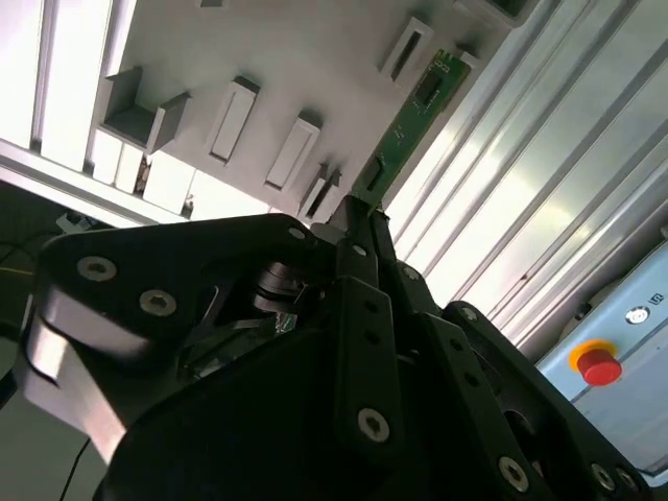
Compared to the point at x=56, y=352, how much farther from the lens is the point at x=503, y=215 (metres)? Reply in plain English. About 0.252 meters further away.
Which of the point at x=423, y=344 and the red stop button @ x=595, y=364 is the camera farther from? Reply in plain English. The red stop button @ x=595, y=364 is the more distant one.
what depth is the point at x=264, y=177 at
[metres] Reply in plain English. The depth is 0.304 meters.
The point at x=318, y=128 — depth (metres)? Reply in plain English. The point at x=318, y=128 sits about 0.274 meters away.
Need the camera-distance difference: the point at x=19, y=200 minus the point at x=440, y=160. [metres] Reply in plain English. 0.969 meters behind.
For the log: distance between the red stop button @ x=595, y=364 and the point at x=19, y=200 (metres)? Reply in plain English. The distance is about 1.534 meters.
How long would a straight line from the point at x=318, y=128 to the point at x=440, y=160 be (metres)? Reply in plain English. The distance is about 0.094 meters.
